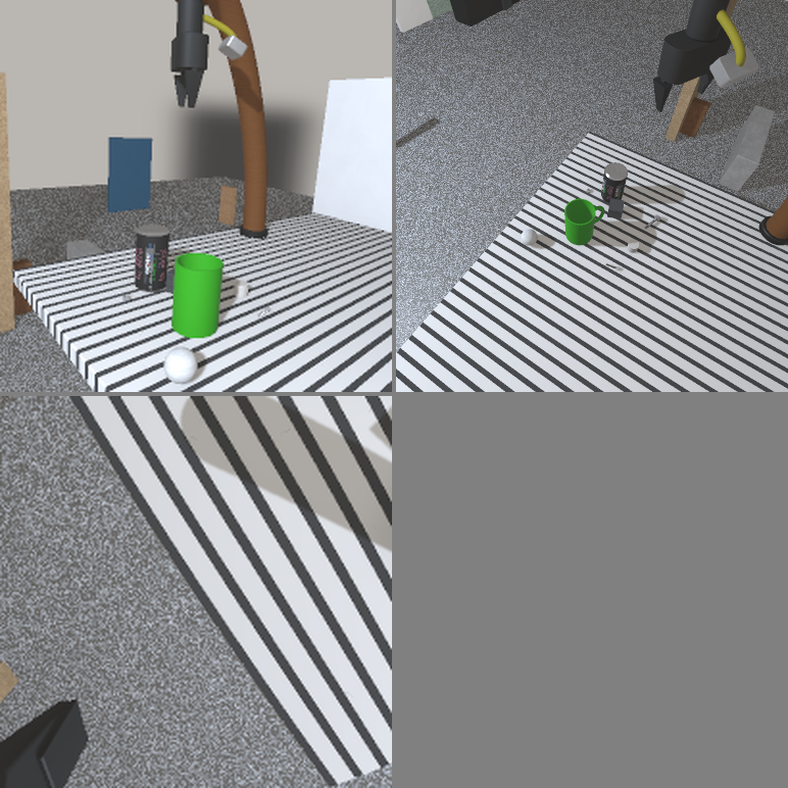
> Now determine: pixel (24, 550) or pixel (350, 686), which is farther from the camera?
Pixel (24, 550).
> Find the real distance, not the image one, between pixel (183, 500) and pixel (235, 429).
7.7 centimeters.
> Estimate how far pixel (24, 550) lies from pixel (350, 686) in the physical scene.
101.4 centimeters.
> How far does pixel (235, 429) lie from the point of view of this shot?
46.9 centimeters.
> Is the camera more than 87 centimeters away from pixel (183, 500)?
No.
